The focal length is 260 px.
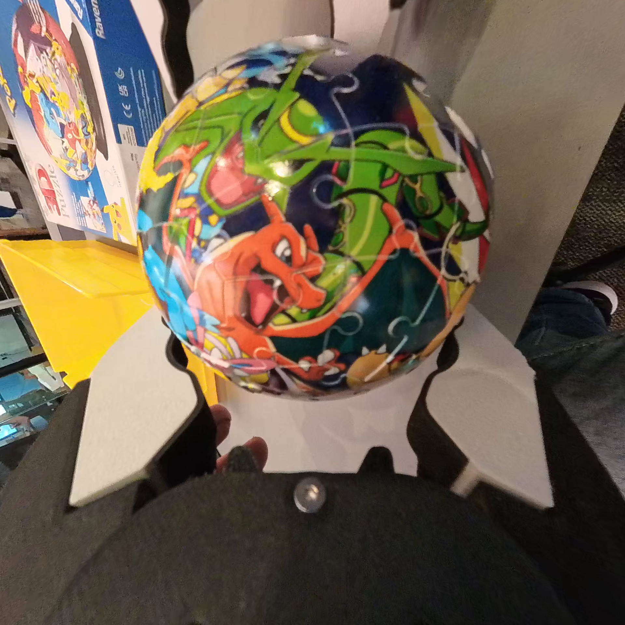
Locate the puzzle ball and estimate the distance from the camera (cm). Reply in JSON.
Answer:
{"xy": [311, 216], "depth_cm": 5.3}

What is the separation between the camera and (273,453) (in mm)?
342

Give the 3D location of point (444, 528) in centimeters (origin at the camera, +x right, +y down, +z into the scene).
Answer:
(2.2, 3.7, 4.5)

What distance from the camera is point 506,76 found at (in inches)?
4.46

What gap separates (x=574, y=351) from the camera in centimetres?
22.6

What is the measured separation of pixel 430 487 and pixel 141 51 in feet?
1.063

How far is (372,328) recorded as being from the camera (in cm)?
6.2

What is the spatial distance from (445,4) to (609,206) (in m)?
0.741

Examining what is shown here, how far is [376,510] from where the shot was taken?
0.047m

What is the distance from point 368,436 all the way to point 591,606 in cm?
20.5

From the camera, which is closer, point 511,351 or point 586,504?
point 586,504

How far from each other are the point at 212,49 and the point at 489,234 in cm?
23.4

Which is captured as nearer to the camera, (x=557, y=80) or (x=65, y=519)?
(x=65, y=519)

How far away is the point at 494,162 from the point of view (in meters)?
0.125

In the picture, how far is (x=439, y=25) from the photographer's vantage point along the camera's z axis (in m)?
0.119

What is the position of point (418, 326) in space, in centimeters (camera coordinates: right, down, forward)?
(2.6, 0.4, 6.5)

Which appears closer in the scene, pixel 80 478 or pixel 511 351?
pixel 80 478

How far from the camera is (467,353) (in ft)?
0.282
